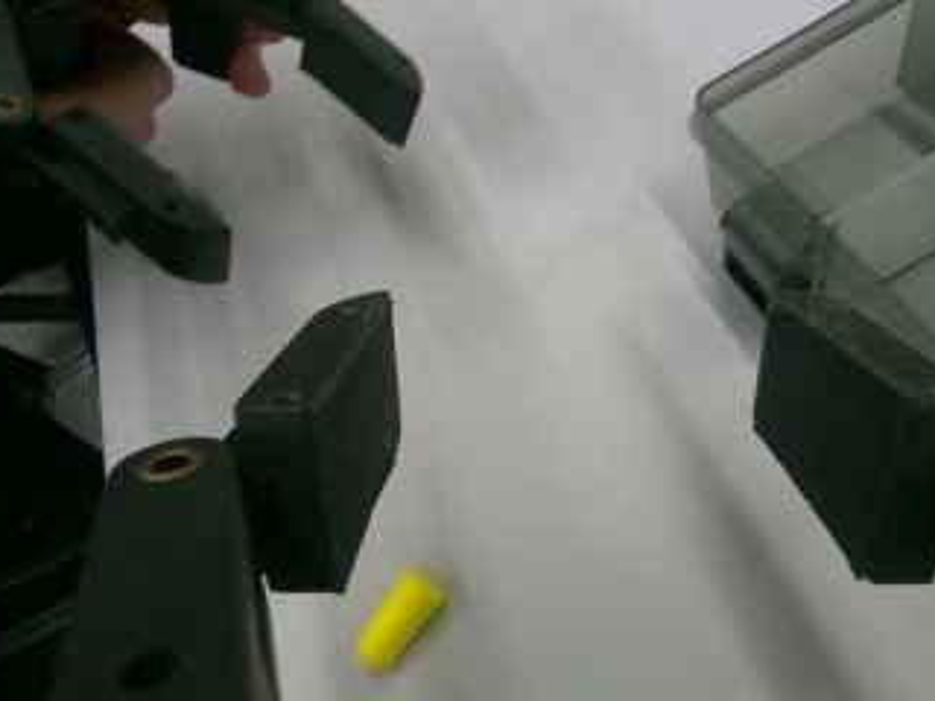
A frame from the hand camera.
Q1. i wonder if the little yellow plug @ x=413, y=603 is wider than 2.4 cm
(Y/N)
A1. N

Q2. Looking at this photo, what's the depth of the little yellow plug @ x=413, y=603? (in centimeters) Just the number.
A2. 15.1

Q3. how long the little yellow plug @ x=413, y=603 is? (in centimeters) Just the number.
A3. 2.4

